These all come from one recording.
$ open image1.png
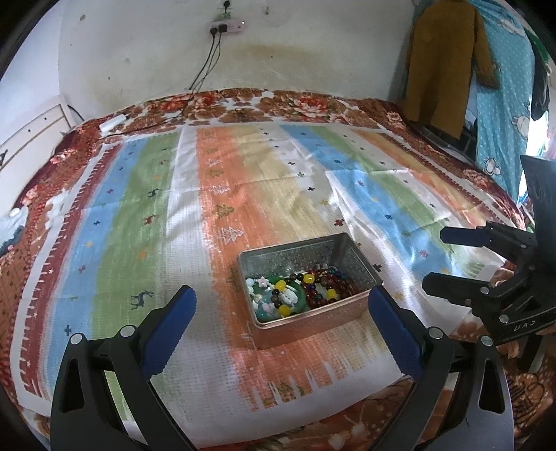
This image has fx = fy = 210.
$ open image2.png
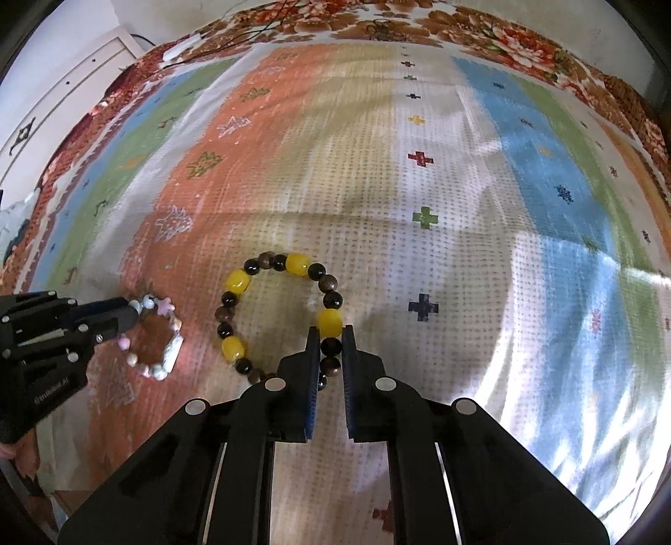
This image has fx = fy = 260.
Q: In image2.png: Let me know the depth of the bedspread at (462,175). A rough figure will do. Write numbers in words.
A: Sixteen centimetres.
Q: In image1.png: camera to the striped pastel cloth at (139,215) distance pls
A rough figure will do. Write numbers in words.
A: Thirty-three centimetres.
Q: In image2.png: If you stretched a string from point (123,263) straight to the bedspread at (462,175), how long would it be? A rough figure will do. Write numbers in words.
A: Twenty-eight centimetres.
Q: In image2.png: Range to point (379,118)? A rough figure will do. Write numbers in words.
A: Twenty centimetres.
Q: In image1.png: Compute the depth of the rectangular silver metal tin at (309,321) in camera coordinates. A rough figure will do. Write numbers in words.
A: Nineteen centimetres.
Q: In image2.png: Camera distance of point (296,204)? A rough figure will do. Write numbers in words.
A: Seventeen centimetres.
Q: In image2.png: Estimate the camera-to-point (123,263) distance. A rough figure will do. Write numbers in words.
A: Sixteen centimetres.
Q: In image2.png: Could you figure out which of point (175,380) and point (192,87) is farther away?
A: Point (192,87).
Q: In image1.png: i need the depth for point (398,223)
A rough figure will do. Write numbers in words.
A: Forty centimetres.
